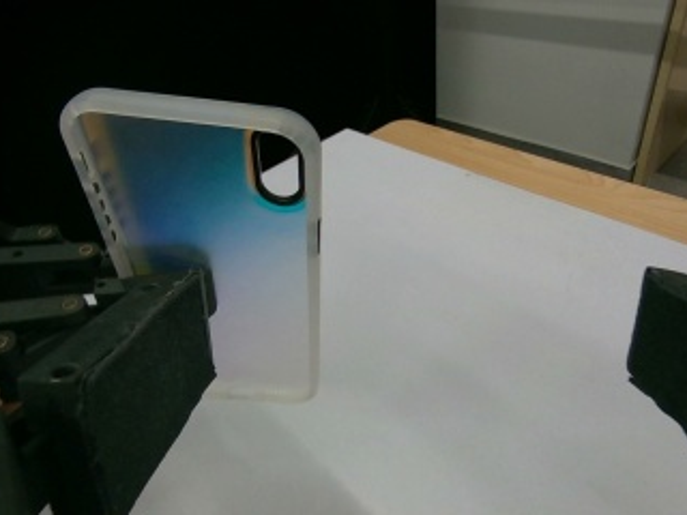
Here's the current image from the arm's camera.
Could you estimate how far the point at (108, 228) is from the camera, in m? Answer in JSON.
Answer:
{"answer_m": 0.170}
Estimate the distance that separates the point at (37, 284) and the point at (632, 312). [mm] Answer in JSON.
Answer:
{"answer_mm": 337}
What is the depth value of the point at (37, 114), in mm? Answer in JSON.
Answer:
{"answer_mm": 996}
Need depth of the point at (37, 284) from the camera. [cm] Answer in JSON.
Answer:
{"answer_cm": 19.2}
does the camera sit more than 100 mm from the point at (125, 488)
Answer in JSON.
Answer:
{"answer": false}
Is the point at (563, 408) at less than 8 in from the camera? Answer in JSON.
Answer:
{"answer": false}
